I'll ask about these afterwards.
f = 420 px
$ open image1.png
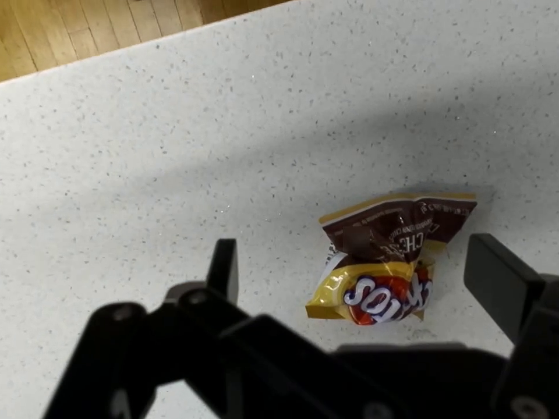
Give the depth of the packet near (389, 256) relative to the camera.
About 12.2 inches.

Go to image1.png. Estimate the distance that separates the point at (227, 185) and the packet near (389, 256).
About 5.3 inches.

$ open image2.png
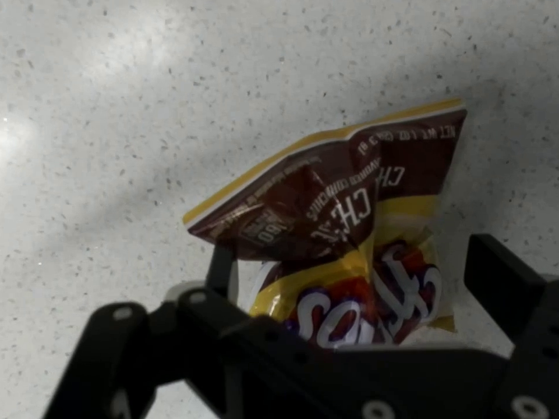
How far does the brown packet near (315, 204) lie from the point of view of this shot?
About 6.2 inches.

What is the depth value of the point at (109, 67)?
About 7.8 inches.

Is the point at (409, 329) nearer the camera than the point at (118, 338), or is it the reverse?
The point at (118, 338).

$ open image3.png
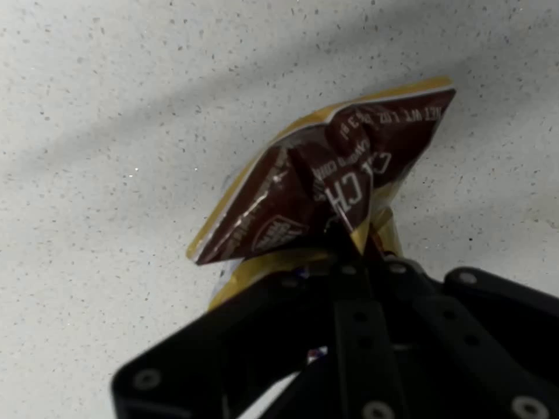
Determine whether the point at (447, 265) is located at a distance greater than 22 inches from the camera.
No.

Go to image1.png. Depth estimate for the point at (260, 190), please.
About 13.2 inches.

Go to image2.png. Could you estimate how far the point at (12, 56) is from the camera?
About 7.8 inches.

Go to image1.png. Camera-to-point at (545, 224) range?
About 13.8 inches.

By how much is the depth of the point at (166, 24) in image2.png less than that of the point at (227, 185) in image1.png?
5.6 inches.

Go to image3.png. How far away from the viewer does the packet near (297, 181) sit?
About 5.4 inches.

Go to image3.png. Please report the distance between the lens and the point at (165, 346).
About 3.7 inches.

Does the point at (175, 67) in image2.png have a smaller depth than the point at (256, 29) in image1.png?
Yes.

